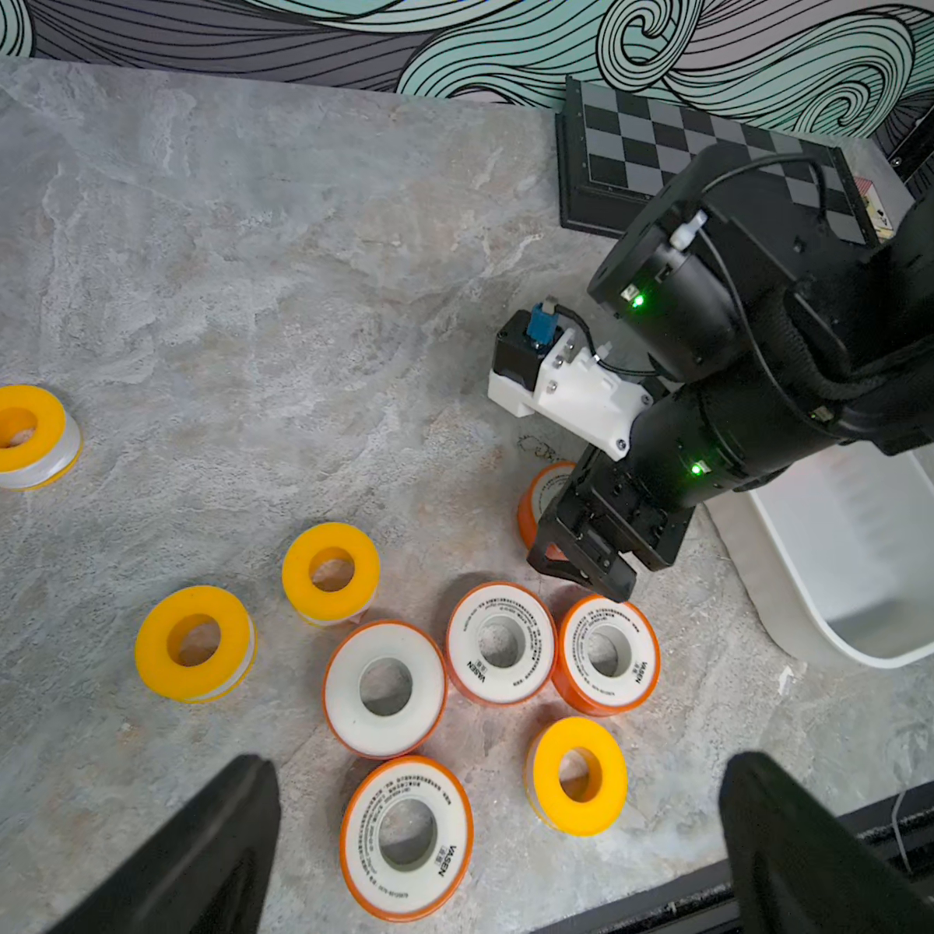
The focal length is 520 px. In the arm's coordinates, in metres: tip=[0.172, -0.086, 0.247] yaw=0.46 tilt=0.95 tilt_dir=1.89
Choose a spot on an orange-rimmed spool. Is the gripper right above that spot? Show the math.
Orange-rimmed spool: pixel (405, 837)
Going straight down, the gripper lands at: (420, 761)
Error right in the image ≈ -0.005 m
Error up in the image ≈ -0.037 m
Image right, in the arm's axes = (cos(yaw), sin(yaw)) = (cos(0.46), sin(0.46)) = (0.896, 0.444)
Image up, in the arm's axes = (-sin(yaw), cos(yaw)) = (-0.444, 0.896)
Move = error right * image right + error up * image up = -0.005 * (0.896, 0.444) + (-0.037) * (-0.444, 0.896) = (0.012, -0.035) m
Goal = tip + move = (0.172, -0.086) + (0.012, -0.035) = (0.184, -0.121) m
Distance to move = sqrt(0.012^2 + (-0.035)^2) = 0.037 m
Lined up (within 0.02 m)? 0.037 >= 0.02, so no
